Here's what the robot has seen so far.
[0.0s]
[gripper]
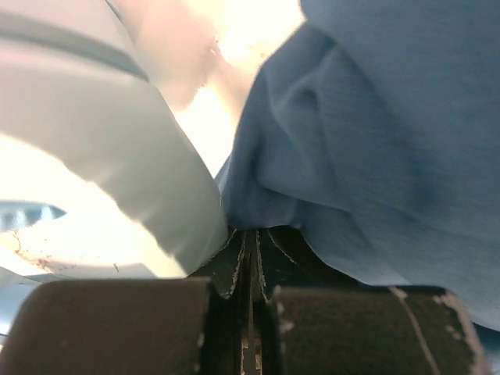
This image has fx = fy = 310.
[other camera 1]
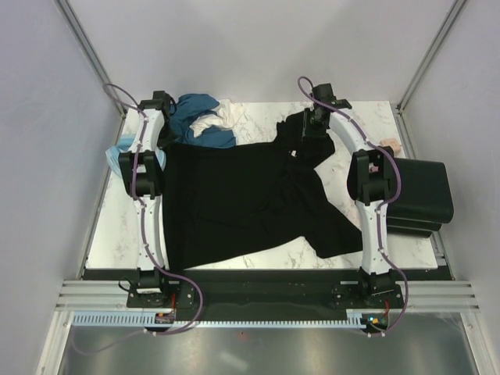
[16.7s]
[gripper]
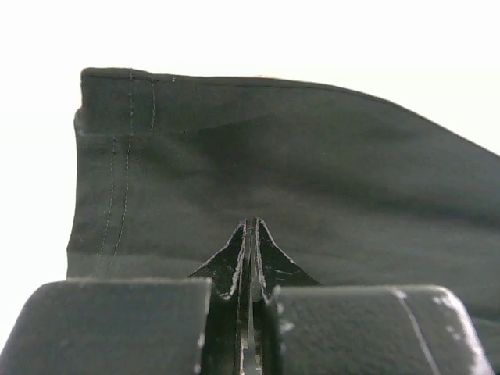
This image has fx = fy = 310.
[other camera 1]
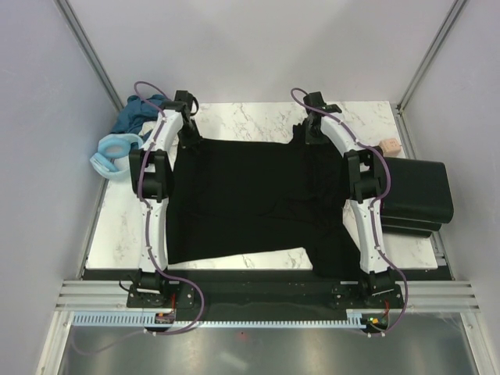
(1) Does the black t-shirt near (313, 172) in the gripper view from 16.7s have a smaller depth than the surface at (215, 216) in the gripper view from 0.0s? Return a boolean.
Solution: false
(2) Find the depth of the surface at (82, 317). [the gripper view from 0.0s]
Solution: 3.2 centimeters
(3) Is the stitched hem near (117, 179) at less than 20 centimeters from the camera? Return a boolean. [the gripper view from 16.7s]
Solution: true
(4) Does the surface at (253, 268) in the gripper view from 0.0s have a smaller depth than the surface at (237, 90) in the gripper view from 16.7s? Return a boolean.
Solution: true
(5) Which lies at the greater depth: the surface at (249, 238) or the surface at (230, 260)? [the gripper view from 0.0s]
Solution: the surface at (249, 238)
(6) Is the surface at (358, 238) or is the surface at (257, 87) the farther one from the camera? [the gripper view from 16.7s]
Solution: the surface at (358, 238)
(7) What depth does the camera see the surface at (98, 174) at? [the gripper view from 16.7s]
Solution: 14.4 centimeters
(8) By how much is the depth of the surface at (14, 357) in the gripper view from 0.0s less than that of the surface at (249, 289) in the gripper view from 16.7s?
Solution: 4.9 centimeters
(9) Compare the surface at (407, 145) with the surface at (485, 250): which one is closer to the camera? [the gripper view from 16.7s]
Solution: the surface at (407, 145)
